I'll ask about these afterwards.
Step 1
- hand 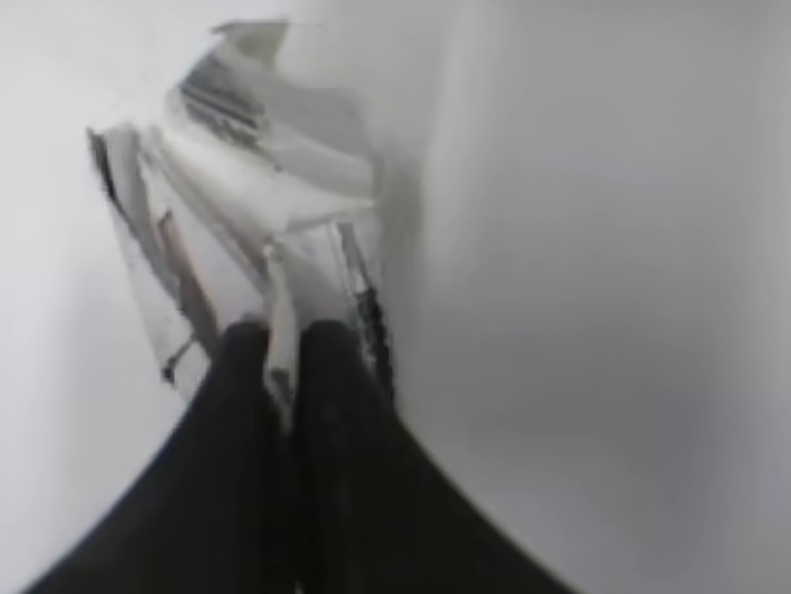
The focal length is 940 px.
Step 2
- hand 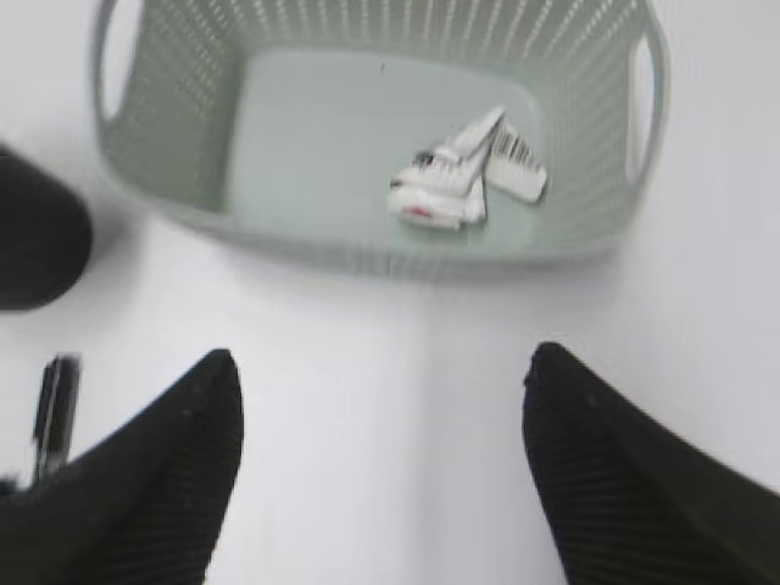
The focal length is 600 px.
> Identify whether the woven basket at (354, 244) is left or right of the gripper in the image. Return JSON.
{"result": "left"}
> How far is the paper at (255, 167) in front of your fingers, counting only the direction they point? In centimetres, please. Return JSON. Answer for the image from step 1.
{"result_cm": 2.4}
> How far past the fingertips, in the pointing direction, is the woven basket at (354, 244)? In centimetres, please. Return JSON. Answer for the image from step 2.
{"result_cm": 10.3}
